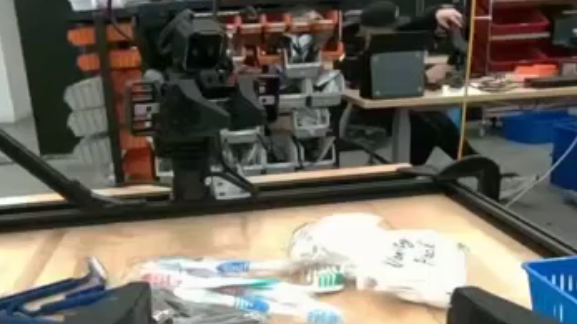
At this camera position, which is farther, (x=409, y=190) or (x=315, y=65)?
(x=315, y=65)

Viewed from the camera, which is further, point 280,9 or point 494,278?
point 280,9

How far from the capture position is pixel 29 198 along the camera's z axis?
2.638ft

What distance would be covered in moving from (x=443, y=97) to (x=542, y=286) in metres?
2.072

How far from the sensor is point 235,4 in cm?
235.7

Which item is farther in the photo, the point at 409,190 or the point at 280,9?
the point at 280,9

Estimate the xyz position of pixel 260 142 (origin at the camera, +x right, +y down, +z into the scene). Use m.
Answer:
(-0.134, -0.086, 2.461)

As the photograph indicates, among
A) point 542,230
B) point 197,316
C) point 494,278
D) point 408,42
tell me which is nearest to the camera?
point 197,316

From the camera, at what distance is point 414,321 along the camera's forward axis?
461mm

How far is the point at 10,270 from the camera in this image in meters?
0.587

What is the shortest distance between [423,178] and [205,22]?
39.9 centimetres

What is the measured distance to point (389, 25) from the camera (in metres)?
2.465

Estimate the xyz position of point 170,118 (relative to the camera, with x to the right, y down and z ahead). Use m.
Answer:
(-0.122, -0.044, 0.552)

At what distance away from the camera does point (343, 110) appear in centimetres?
252.8

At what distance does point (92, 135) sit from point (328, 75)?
4.341 feet

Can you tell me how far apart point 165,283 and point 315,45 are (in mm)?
1982

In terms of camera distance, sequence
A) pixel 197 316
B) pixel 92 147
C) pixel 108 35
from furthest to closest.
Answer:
pixel 92 147 → pixel 108 35 → pixel 197 316

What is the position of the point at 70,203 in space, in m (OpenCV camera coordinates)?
(-0.313, 0.059, 0.745)

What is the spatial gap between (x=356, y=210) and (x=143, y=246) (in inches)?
11.48

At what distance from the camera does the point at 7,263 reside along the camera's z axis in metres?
0.603

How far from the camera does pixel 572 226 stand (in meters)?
2.958

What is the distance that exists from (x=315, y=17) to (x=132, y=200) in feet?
5.808

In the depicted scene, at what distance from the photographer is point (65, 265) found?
0.594m
